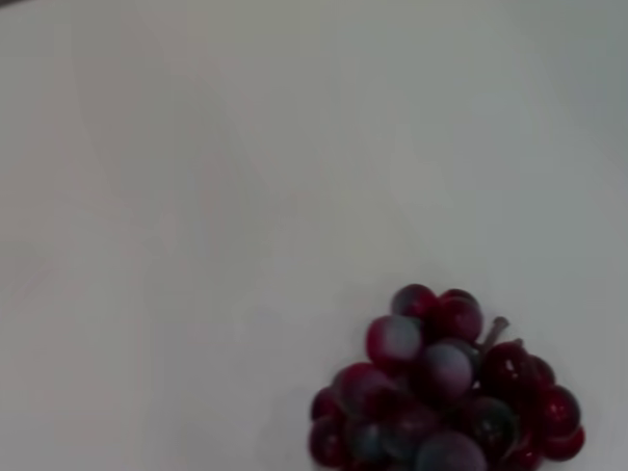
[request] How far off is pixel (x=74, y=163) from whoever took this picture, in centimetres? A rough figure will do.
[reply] 34cm
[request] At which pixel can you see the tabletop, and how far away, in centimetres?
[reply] (x=195, y=199), 32cm
